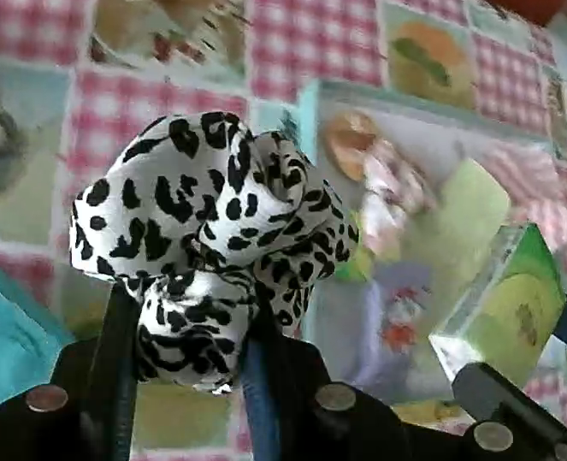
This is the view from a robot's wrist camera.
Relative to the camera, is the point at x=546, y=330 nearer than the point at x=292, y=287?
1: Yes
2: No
2
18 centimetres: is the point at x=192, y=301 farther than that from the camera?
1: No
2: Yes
1
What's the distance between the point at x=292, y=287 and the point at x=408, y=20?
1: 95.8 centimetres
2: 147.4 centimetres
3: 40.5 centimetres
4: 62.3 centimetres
3
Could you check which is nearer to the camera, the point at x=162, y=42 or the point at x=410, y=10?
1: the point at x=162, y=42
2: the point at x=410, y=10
1
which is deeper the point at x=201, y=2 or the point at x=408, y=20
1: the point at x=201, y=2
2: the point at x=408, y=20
2
